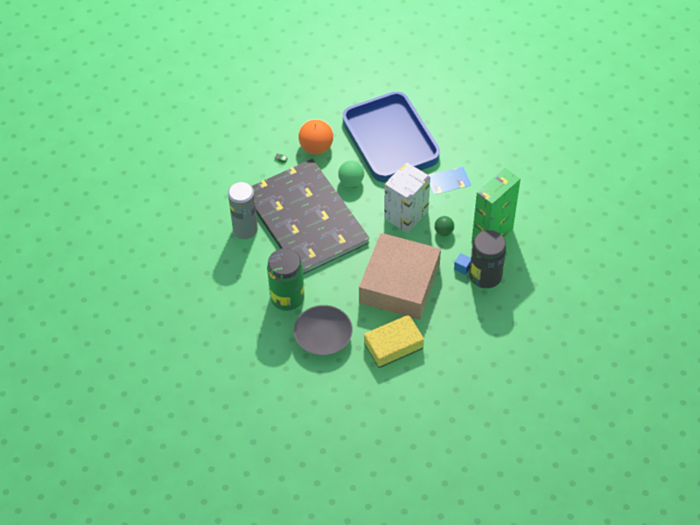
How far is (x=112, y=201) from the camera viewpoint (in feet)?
9.570

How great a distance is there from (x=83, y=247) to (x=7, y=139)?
0.358 metres

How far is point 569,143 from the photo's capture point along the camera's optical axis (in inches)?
117.99

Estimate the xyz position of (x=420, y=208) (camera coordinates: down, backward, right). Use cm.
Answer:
(-11.3, -284.5, 14.7)

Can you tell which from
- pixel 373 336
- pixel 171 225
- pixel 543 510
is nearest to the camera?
pixel 543 510

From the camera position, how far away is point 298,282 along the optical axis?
8.809 ft

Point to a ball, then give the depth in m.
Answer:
(351, 173), 2.889 m

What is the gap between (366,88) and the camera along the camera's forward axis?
121.85 inches

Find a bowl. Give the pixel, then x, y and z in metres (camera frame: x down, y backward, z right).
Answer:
[323, 330], at (0.136, -2.720, -0.053)

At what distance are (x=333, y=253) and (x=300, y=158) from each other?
277 mm

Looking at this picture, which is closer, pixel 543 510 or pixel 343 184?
pixel 543 510

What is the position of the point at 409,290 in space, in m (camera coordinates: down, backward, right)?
(0.057, -2.707, 0.117)

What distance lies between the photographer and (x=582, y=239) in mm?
2847

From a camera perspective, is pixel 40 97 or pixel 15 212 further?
pixel 40 97

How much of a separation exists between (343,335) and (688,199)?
810 millimetres

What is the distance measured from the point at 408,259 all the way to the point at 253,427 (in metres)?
0.466

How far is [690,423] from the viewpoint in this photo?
259.6cm

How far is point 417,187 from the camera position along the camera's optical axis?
9.119 ft

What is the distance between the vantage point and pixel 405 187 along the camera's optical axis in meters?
2.780
